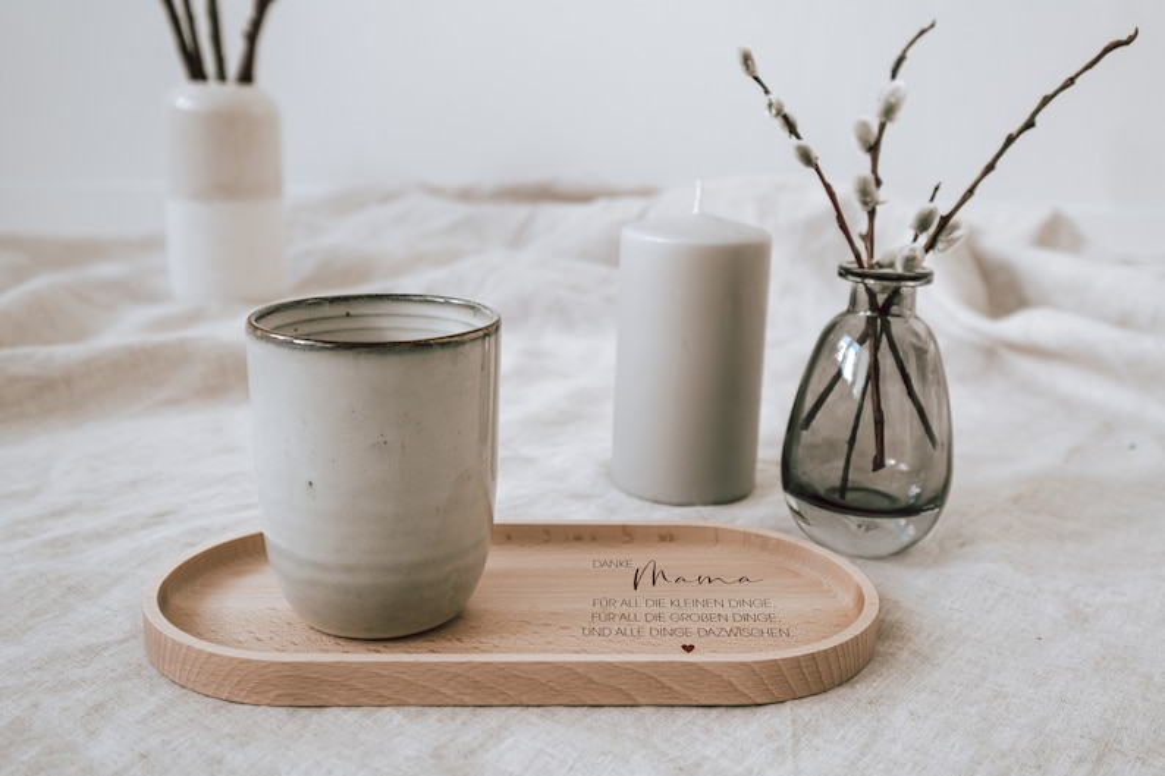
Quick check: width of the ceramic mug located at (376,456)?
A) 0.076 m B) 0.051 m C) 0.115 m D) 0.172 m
A) 0.076 m
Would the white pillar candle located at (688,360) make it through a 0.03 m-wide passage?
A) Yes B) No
B) No
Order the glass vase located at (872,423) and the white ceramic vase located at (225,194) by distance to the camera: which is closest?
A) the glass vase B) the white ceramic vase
A) the glass vase
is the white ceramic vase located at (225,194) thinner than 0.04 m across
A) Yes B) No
B) No
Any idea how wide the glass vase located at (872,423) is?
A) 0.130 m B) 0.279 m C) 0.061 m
C) 0.061 m
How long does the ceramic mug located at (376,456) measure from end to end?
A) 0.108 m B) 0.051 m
A) 0.108 m
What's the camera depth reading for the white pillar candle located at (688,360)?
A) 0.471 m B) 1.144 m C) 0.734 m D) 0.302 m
C) 0.734 m
